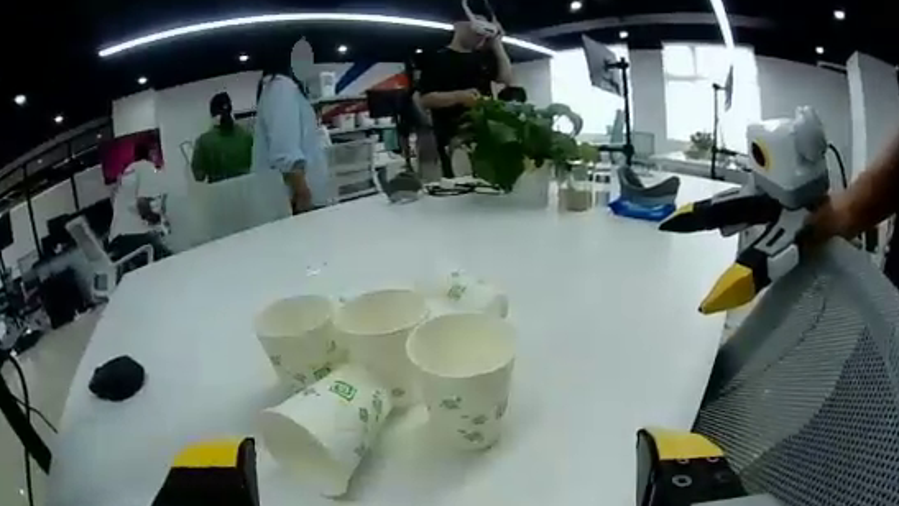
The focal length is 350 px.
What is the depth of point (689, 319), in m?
0.34
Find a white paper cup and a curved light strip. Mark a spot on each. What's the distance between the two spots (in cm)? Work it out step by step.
White paper cup: pixel (461, 352), depth ≈ 23.3 cm
Curved light strip: pixel (391, 22), depth ≈ 354.4 cm
Offset across the image ≈ 337.7 cm
Depth offset = 354.4 − 23.3 = 331.1 cm
Distance = √(offset across the image² + depth offset²) = √(337.7² + 331.1²) = 472.9 cm
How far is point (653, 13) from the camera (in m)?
3.14
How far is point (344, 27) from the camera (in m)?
3.98
